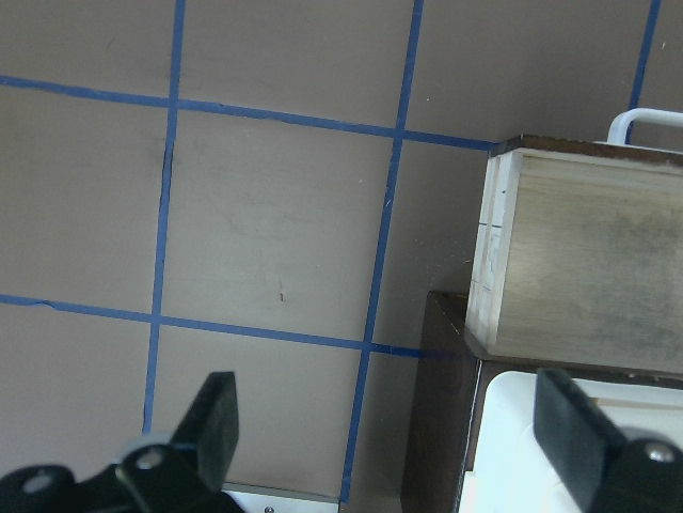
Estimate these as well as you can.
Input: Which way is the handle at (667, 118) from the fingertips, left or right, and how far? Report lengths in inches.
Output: Estimate: 8.8 inches right.
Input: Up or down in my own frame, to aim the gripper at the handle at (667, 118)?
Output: Go up.
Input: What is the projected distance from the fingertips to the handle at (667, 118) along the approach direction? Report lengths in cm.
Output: Approximately 24.6 centimeters.
